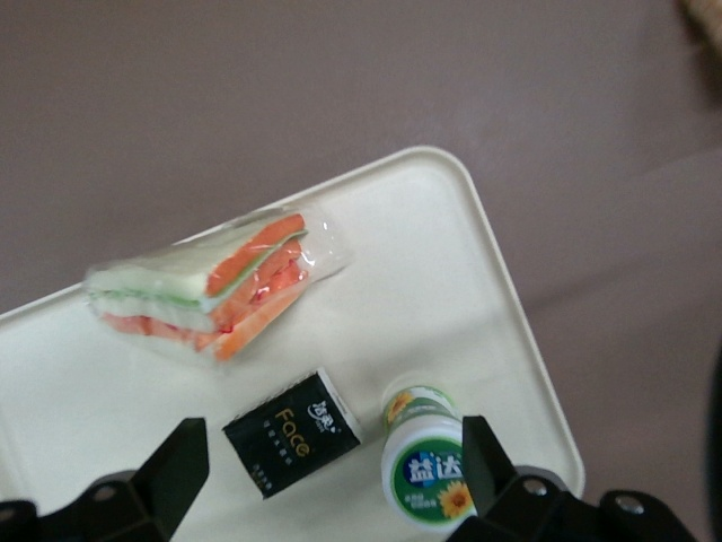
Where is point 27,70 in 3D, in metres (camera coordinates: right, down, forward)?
(-0.239, -0.142, 0.304)

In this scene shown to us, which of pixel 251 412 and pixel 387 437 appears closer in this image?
pixel 387 437

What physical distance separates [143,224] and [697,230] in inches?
14.94

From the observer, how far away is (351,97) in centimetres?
29.7

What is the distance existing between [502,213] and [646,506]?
228mm

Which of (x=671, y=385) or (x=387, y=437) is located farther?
(x=671, y=385)

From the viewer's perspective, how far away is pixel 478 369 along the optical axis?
0.968ft

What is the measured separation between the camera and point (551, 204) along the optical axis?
29.3 cm

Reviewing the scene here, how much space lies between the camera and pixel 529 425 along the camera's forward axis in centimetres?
29.4

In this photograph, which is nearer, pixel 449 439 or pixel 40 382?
pixel 449 439

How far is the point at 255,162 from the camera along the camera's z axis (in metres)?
0.30

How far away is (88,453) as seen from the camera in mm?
304

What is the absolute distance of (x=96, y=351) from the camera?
0.995 ft

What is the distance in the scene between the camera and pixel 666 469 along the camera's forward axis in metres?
0.29

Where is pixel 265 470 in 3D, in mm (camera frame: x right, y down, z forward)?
(-63, 125, 273)

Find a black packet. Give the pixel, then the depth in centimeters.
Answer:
(292,433), 27.1 centimeters

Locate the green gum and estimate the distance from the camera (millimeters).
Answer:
[426, 464], 214 millimeters

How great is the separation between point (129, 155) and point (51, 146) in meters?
0.06

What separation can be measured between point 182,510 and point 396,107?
261mm
